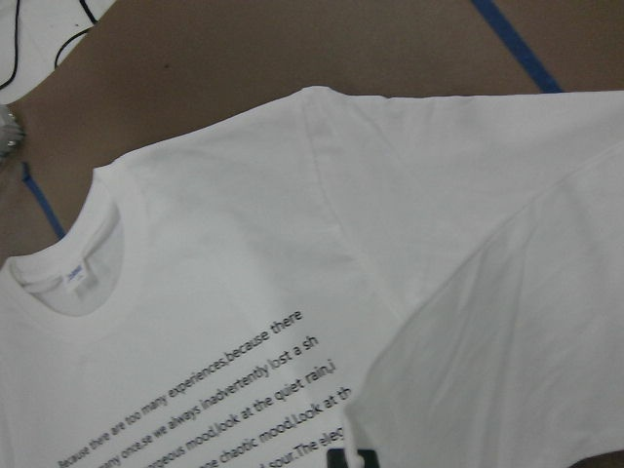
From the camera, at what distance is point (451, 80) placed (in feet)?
1.002

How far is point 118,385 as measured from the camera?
41.2 cm

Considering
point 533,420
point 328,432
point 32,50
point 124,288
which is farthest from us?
point 32,50

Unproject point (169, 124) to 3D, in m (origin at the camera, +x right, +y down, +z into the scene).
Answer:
(-0.122, -0.092, 0.382)

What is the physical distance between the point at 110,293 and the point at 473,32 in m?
0.365

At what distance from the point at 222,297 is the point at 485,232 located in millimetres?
208

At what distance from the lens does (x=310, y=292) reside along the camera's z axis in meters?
0.344

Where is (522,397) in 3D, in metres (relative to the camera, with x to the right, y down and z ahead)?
(0.131, 0.103, 0.282)

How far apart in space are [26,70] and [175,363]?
0.441 m

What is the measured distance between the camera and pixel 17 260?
0.448 meters

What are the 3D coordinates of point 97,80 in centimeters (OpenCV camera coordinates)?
(-19.4, -13.7, 40.4)

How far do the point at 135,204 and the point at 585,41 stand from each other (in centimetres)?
35.8

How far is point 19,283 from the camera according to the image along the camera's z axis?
0.448 m

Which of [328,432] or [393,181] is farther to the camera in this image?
[328,432]

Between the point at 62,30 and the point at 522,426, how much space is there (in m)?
0.629

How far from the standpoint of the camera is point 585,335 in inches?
10.75

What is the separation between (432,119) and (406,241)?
0.283ft

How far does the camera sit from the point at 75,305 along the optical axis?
16.78 inches

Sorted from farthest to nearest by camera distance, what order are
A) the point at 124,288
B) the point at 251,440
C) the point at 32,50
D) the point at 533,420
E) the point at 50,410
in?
1. the point at 32,50
2. the point at 50,410
3. the point at 124,288
4. the point at 251,440
5. the point at 533,420

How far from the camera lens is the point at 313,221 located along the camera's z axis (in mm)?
340

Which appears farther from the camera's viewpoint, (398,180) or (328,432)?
(328,432)

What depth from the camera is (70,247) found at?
42.3cm

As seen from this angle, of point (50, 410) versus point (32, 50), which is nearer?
point (50, 410)
